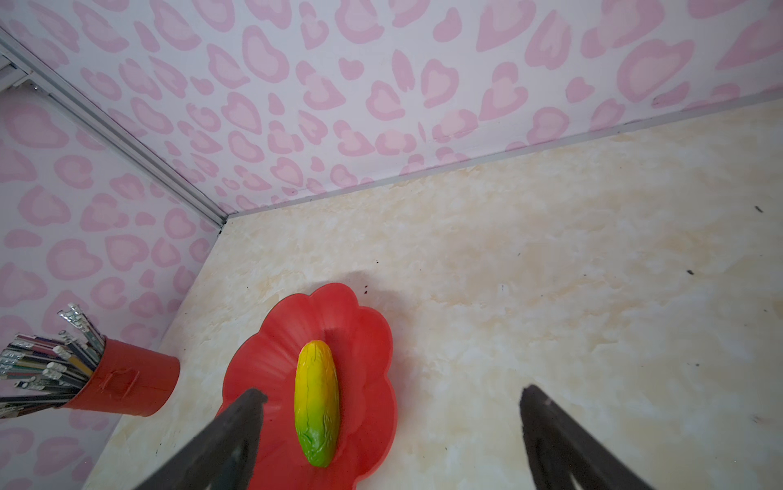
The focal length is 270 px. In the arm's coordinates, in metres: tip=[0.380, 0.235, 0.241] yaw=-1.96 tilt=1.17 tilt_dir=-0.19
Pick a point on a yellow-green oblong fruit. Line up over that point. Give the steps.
Yellow-green oblong fruit: pixel (316, 393)
Spot straight below the gripper: (485, 446)
Gap right in the picture: about -0.164 m
Gap up in the picture: about 0.046 m
Picture right, in the arm's axes = (cos(yaw), sin(yaw)) = (cos(-1.96), sin(-1.96)) = (-0.379, -0.925)
Picture up, in the arm's axes = (-sin(yaw), cos(yaw)) = (0.925, -0.379)
Move = gap right * picture right + gap up * picture up = -0.164 * (-0.379, -0.925) + 0.046 * (0.925, -0.379) = (0.105, 0.134) m
Target = tip + move = (0.380, 0.235) + (0.105, 0.134) = (0.485, 0.369) m
Distance to move = sqrt(0.105^2 + 0.134^2) = 0.170 m
Lined up already (within 0.02 m)? 0.170 >= 0.02, so no
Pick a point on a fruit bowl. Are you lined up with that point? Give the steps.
Fruit bowl: pixel (327, 317)
Spot straight below the gripper: (485, 446)
Gap right in the picture: about -0.181 m
Gap up in the picture: about 0.144 m
Picture right, in the arm's axes = (cos(yaw), sin(yaw)) = (cos(-1.96), sin(-1.96)) = (-0.379, -0.925)
Picture up, in the arm's axes = (-sin(yaw), cos(yaw)) = (0.925, -0.379)
Move = gap right * picture right + gap up * picture up = -0.181 * (-0.379, -0.925) + 0.144 * (0.925, -0.379) = (0.202, 0.113) m
Target = tip + move = (0.380, 0.235) + (0.202, 0.113) = (0.582, 0.348) m
Distance to move = sqrt(0.202^2 + 0.113^2) = 0.231 m
Lined up (within 0.02 m)? 0.231 >= 0.02, so no
